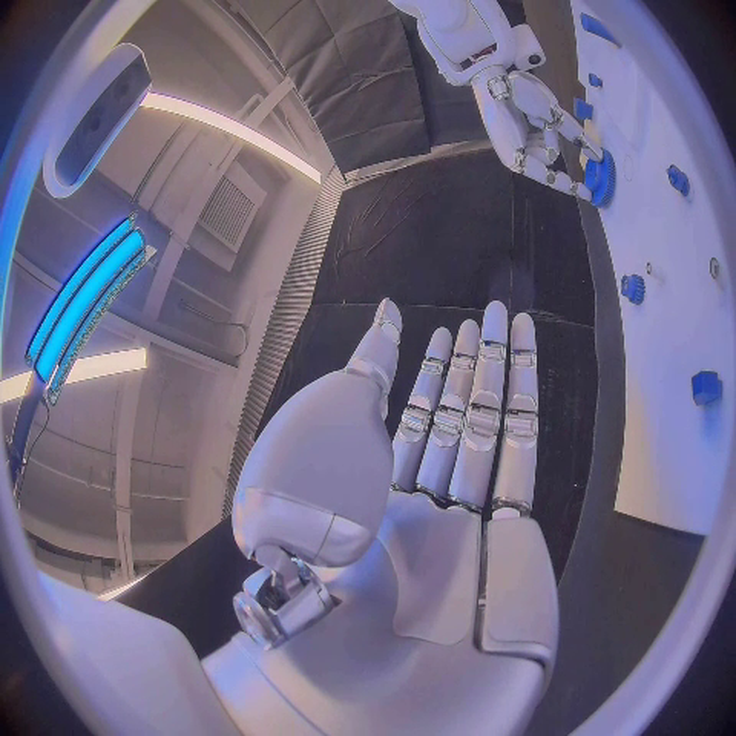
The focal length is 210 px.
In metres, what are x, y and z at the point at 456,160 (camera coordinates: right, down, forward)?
(0.467, -0.931, 0.860)

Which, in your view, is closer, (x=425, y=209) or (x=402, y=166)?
(x=425, y=209)

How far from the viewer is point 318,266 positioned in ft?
4.271

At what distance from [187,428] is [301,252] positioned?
1.623 meters

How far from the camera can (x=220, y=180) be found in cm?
130.7

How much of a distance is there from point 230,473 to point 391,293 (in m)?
1.668

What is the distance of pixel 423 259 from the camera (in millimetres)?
835

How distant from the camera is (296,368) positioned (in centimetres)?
112.7

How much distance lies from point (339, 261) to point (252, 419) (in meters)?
1.081

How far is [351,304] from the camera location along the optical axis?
101.7 cm

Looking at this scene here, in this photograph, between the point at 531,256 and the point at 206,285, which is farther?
the point at 206,285

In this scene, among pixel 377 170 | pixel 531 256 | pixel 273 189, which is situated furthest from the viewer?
pixel 273 189

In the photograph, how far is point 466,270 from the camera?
71.7cm

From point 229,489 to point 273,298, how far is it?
1353mm

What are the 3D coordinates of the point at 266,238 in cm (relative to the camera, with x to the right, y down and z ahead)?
(-112.0, -113.6, 187.5)

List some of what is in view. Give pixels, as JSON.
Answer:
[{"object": "gear", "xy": [600, 175]}]

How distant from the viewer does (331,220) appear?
135.9 centimetres

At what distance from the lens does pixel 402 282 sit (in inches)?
34.44
